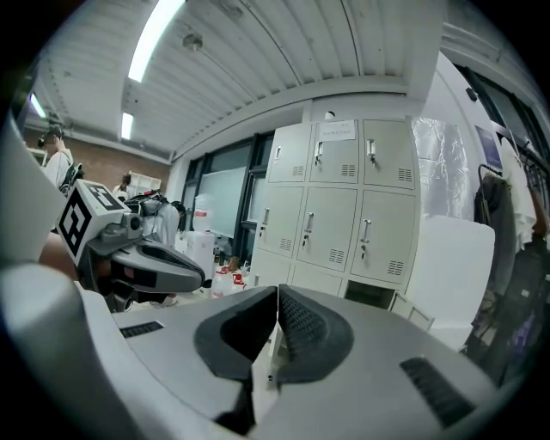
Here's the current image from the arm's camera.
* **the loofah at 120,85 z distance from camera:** not in view
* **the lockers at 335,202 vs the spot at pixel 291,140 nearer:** the lockers at 335,202
